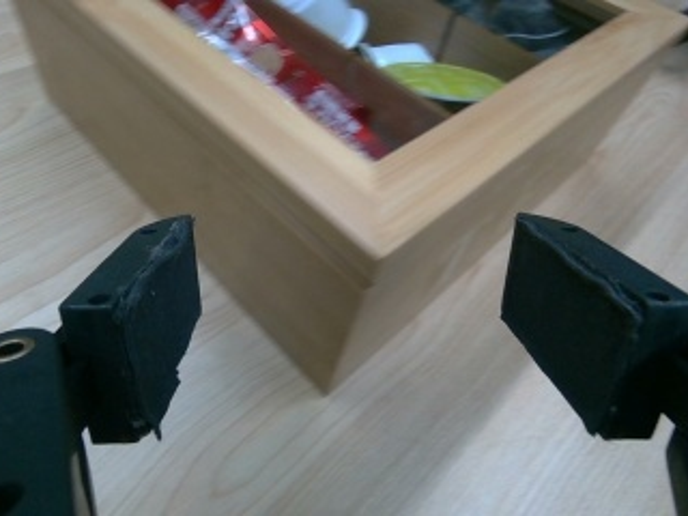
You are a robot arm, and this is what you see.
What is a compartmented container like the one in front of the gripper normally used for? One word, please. Storage
Figure out whether the surface at column 246, row 39 or the surface at column 568, row 360 is nearer the camera. the surface at column 568, row 360
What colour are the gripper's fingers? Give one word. Black
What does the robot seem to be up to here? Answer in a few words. Reaching toward a wooden box
Estimate how far from the lens the spot at pixel column 295, row 74 is. Measure in inches. about 7.6in
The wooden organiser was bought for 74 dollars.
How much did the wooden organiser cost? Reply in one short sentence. The wooden organiser cost 74 dollars.
Checking: how far is the box at pixel column 295, row 203 from my camera right now, in inches? about 4.9in
